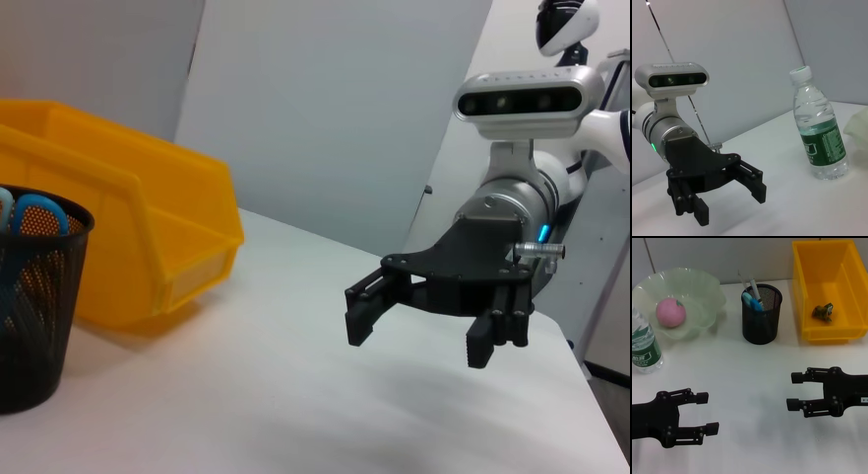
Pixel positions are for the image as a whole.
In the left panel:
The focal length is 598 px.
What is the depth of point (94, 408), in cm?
35.5
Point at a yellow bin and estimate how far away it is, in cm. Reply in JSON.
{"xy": [148, 238], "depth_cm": 40.3}
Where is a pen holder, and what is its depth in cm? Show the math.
Pixel: (39, 297)
Edge pixels: (47, 192), (47, 399)
Size in the image = 399 - 192 = 207 px
Actual size ≈ 11.9 cm
Distance = focal length * actual size / size in the image = 598 * 11.9 / 207 = 34.4 cm
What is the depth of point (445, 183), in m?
2.650
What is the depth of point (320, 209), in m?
0.946
